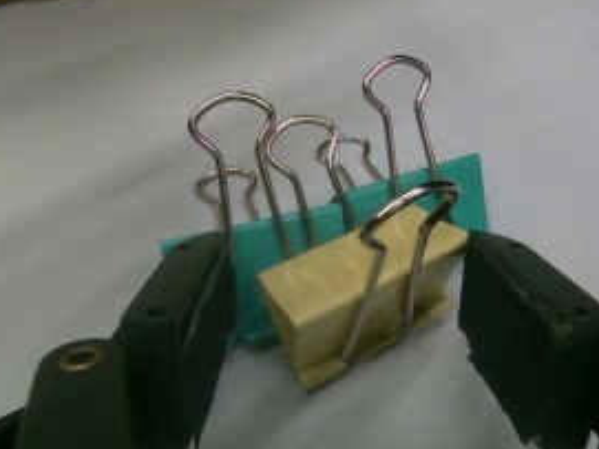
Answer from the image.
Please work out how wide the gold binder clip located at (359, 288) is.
0.040 m

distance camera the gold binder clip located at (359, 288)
0.086 m

